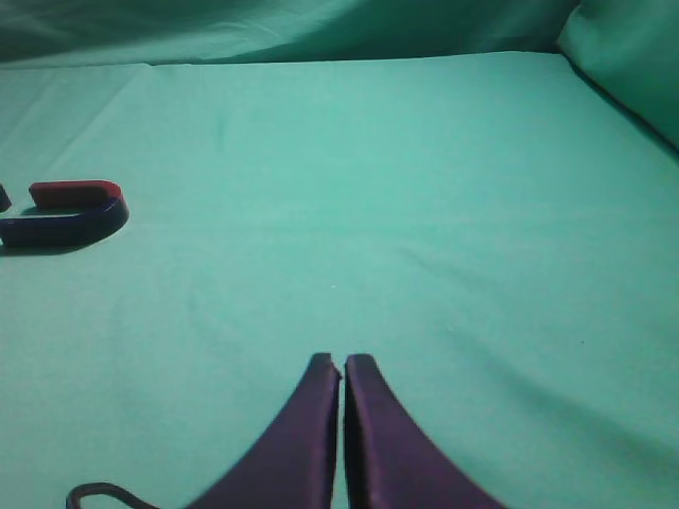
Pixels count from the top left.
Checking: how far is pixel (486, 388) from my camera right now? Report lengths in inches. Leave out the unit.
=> 10.4
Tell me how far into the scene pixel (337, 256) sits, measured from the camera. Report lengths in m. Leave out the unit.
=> 0.341
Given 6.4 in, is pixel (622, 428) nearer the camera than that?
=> No
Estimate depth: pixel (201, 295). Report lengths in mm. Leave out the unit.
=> 316
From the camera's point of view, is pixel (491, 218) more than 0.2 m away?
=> Yes
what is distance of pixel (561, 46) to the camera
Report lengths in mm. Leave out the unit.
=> 641
